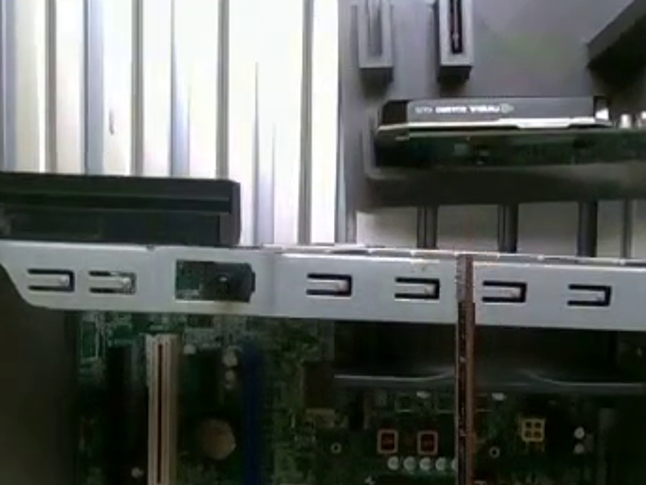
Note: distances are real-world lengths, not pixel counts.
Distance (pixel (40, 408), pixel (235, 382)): 82mm
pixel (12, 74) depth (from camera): 364mm
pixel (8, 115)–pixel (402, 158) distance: 186mm
